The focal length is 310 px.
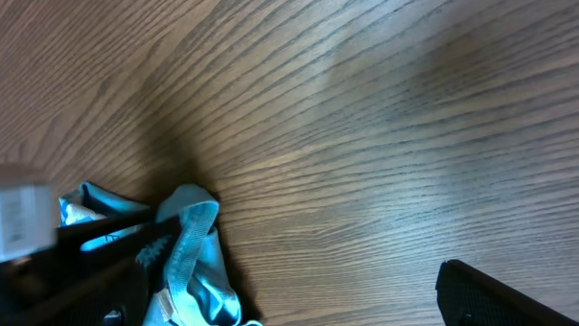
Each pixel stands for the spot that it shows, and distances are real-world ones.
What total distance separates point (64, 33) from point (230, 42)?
16.6 cm

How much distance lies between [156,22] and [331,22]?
5.28 inches

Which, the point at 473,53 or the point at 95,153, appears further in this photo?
the point at 95,153

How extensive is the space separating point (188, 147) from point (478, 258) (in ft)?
0.814

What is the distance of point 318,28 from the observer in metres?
0.194

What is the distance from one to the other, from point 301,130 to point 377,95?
0.197 feet

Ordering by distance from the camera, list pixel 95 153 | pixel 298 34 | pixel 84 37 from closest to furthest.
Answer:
pixel 298 34, pixel 84 37, pixel 95 153

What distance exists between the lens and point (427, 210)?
222 mm

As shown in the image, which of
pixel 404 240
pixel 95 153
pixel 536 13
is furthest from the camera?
pixel 95 153

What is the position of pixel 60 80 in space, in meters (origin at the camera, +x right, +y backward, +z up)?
(-0.219, -0.297, 0.080)

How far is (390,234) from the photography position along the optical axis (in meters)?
0.241

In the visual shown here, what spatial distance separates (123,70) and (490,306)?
0.293 m

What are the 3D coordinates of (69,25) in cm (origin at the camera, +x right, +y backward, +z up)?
(-18.8, -26.4, 11.8)

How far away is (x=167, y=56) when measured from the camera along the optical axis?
243mm

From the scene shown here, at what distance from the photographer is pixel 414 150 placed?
0.206 meters

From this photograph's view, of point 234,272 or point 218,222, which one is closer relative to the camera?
point 218,222

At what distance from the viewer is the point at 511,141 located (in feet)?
0.600

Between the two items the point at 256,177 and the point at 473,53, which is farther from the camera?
the point at 256,177

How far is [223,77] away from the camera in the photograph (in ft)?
0.765

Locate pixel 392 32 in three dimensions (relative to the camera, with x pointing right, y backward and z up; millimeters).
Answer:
(60, -180, 77)

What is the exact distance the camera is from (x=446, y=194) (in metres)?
0.211

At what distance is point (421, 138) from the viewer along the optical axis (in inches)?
7.92

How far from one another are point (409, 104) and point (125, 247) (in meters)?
0.202
